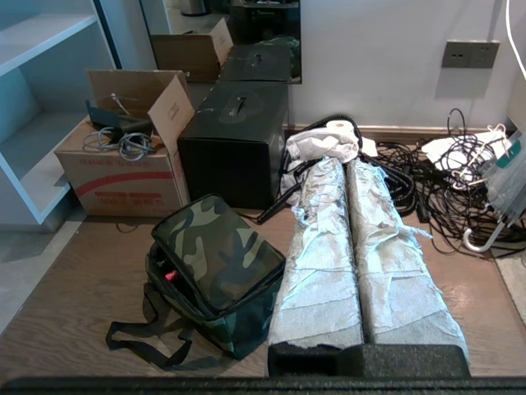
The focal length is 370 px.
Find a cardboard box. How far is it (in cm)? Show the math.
Location: (192, 52)
Edges: (189, 33), (202, 81)
Apparent size = sqrt((202 - 189)**2 + (81 - 33)**2) = 50 px
Physical size ~ 16.1 cm
Depth = focal length * physical size / apparent size = 370 * 16.1 / 50 = 119.1 cm
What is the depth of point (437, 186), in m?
1.148
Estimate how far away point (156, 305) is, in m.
0.824
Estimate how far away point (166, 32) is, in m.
1.119
